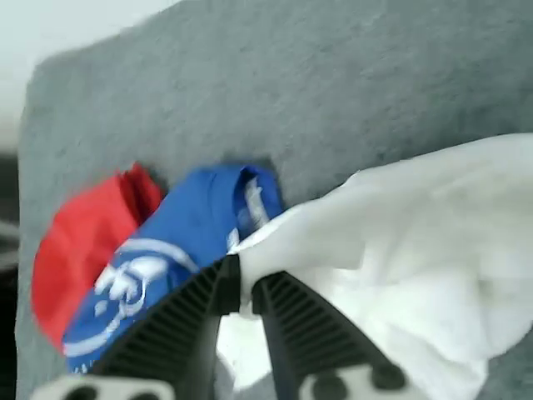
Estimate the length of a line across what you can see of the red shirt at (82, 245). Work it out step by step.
Actual span ≈ 17.0 cm
Opposite edges: (36, 316), (138, 163)
Span in pixels = √((138 − 36)² + (316 − 163)²) = 184 px
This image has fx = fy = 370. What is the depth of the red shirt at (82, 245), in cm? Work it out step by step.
Depth = focal length × actual span ÷ span in pixels = 370 × 17.0 ÷ 184 = 34.2 cm
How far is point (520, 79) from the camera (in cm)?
25.9
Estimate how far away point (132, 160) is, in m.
0.397
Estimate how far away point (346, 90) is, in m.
0.310
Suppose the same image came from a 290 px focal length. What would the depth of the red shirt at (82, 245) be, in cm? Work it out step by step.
Depth = focal length × actual span ÷ span in pixels = 290 × 17.0 ÷ 184 = 26.8 cm
